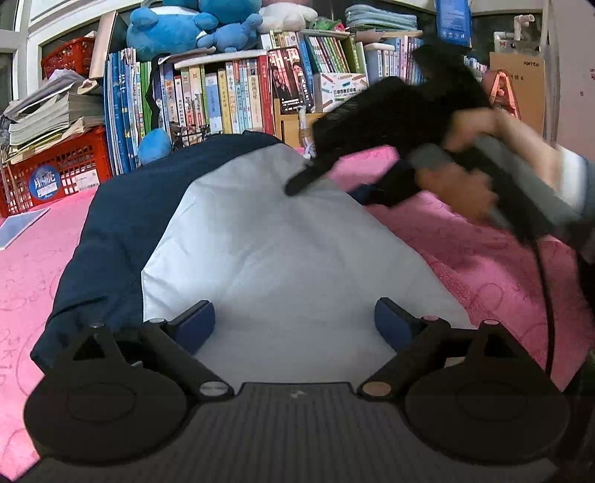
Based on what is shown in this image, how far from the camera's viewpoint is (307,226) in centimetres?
18.3

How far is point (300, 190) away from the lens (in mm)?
211

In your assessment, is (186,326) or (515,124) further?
(515,124)

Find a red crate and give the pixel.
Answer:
[55,174]

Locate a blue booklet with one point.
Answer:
(22,226)

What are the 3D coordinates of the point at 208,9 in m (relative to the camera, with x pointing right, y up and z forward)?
(-0.190, 0.497, 0.420)

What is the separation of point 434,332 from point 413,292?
69 mm

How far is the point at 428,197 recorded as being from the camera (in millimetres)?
339

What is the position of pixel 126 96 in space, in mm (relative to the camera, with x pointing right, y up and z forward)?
(-337, 287, 421)

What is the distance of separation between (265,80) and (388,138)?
433 mm

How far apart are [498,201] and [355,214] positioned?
0.327 ft

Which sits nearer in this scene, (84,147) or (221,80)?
(84,147)

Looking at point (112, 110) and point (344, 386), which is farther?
point (112, 110)

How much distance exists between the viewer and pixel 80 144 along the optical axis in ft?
1.35

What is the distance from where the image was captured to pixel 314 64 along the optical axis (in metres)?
0.57

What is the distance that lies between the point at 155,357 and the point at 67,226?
40.2 cm

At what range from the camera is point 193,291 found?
0.14 meters

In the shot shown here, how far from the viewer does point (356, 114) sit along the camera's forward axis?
16.8cm

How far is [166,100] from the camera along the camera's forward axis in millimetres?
479

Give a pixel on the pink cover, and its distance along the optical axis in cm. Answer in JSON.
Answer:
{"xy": [494, 268], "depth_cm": 19.5}

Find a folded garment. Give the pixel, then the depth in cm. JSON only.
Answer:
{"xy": [268, 245], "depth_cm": 17.0}
